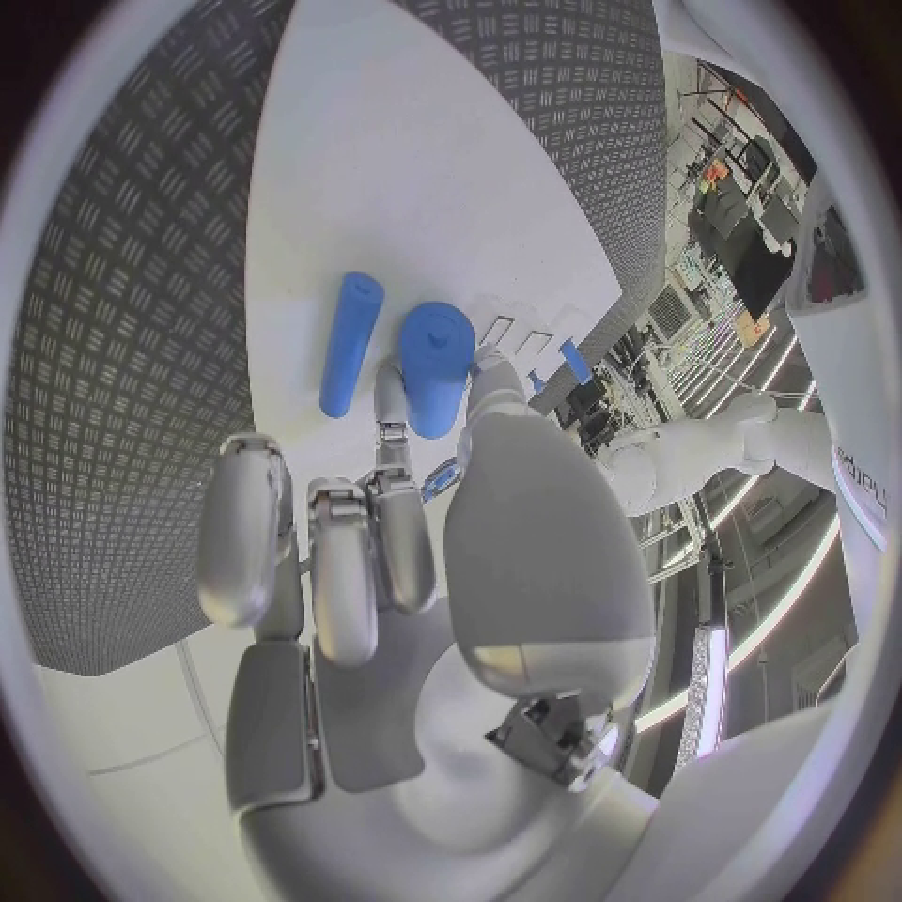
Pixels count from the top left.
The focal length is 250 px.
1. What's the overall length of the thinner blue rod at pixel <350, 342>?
49 mm
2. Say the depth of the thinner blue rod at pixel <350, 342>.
79 mm
